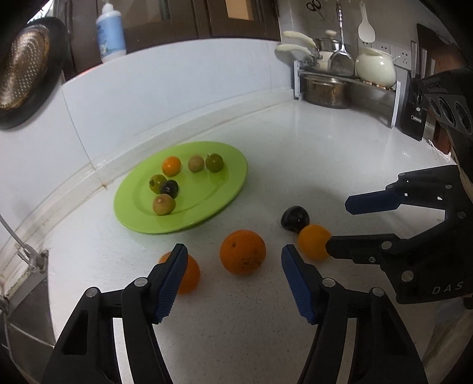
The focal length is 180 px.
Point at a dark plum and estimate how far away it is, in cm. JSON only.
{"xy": [294, 219], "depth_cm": 17.1}
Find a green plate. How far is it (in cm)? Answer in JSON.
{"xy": [231, 180], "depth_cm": 24.0}
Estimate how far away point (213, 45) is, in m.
0.33
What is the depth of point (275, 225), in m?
0.20
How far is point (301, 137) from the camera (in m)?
0.35
